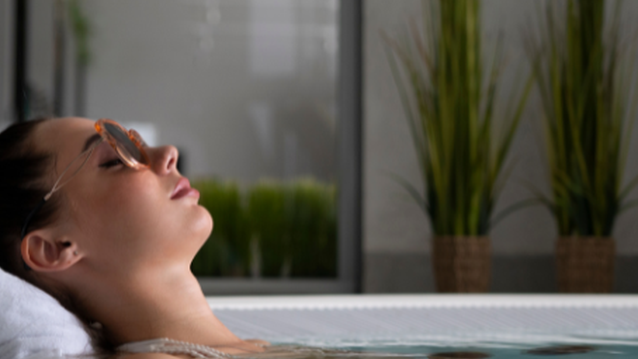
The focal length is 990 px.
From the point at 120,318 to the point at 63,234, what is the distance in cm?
15

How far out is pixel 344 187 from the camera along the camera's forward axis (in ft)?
13.0

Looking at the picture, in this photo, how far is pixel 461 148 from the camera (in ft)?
11.0

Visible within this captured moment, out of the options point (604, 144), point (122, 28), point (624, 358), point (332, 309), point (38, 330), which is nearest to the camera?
point (38, 330)

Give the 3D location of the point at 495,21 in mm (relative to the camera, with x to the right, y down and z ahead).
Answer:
(682, -608, 3827)

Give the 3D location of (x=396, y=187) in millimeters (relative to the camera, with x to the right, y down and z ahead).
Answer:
(303, 33, 3849)

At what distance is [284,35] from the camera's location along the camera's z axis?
4021mm

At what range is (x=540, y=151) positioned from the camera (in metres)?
3.80

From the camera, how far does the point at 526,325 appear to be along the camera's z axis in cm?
203

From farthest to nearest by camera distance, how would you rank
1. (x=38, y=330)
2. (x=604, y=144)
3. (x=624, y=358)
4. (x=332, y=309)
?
(x=604, y=144) → (x=332, y=309) → (x=624, y=358) → (x=38, y=330)

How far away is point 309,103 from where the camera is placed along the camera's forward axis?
13.2 feet

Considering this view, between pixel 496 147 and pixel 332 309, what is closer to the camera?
pixel 332 309

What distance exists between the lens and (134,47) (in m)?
3.97

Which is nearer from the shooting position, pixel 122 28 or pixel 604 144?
pixel 604 144

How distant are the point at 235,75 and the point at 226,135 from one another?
246 millimetres

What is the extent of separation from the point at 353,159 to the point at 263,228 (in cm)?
46

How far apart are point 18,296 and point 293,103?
285 cm

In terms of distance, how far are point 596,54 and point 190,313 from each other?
7.58 ft

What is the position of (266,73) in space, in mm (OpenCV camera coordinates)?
(-213, -427, 4018)

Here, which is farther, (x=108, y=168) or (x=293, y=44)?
(x=293, y=44)

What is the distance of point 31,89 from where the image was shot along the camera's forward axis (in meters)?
4.26

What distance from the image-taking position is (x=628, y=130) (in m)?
3.49

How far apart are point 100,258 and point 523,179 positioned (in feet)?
8.85
